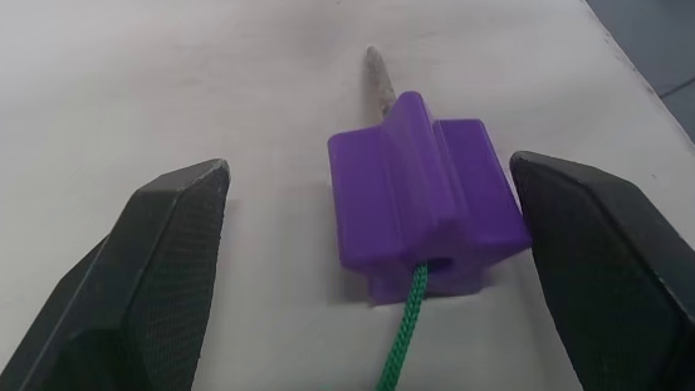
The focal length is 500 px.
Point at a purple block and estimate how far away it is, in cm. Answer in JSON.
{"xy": [420, 185], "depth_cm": 8.0}
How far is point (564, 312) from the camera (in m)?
0.080
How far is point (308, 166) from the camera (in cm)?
12.0
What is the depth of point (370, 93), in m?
0.135
